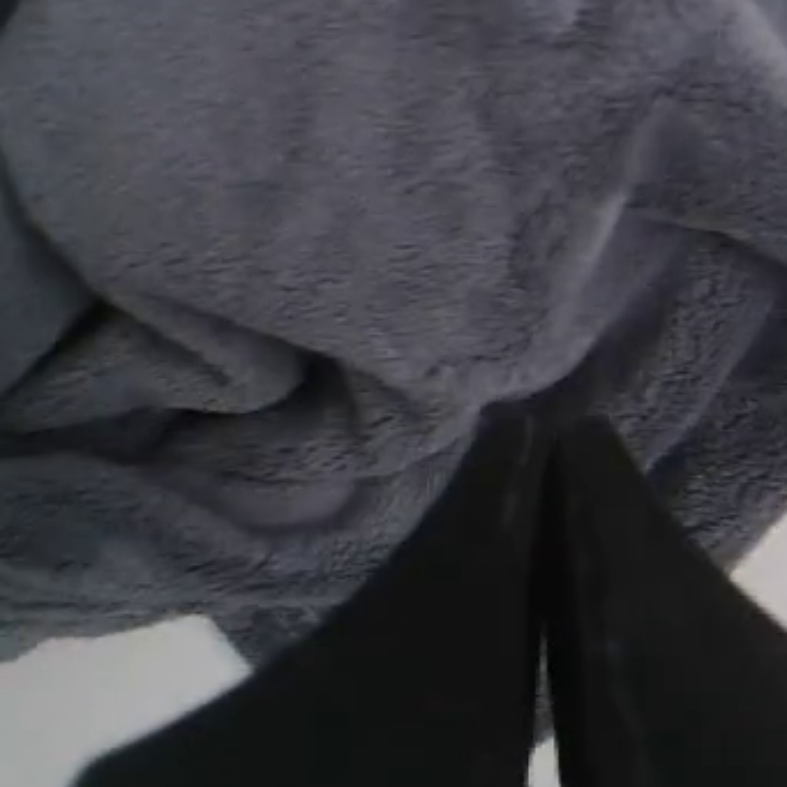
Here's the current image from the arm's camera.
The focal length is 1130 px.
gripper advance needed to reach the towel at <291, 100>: 79 mm
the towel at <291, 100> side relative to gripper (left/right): left
